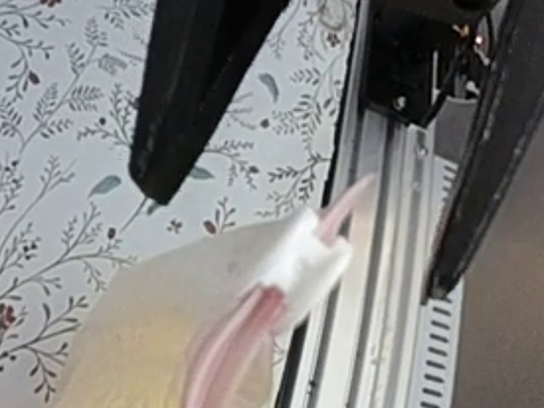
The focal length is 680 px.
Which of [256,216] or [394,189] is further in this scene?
[394,189]

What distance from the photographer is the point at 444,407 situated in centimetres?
48.5

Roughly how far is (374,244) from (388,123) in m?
0.117

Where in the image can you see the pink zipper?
[246, 351]

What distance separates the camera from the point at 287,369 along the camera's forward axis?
0.453 meters

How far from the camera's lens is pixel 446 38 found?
0.611 meters

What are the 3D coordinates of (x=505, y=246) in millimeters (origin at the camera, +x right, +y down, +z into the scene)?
(204, 41, 571)

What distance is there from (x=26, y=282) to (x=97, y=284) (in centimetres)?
4.6

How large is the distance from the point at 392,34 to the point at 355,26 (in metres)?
0.037

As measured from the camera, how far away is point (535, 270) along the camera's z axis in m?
0.575

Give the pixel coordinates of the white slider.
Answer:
(319,256)

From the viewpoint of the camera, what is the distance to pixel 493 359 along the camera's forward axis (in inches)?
20.44

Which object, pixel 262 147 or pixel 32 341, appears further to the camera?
pixel 262 147

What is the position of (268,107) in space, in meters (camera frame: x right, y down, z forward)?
(-0.003, -0.076, 0.535)

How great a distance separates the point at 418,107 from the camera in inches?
23.10

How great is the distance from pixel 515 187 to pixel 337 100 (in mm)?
191

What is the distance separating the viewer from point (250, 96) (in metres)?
0.533

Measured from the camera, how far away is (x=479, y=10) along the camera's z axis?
0.152 meters

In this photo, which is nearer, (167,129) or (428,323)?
(167,129)
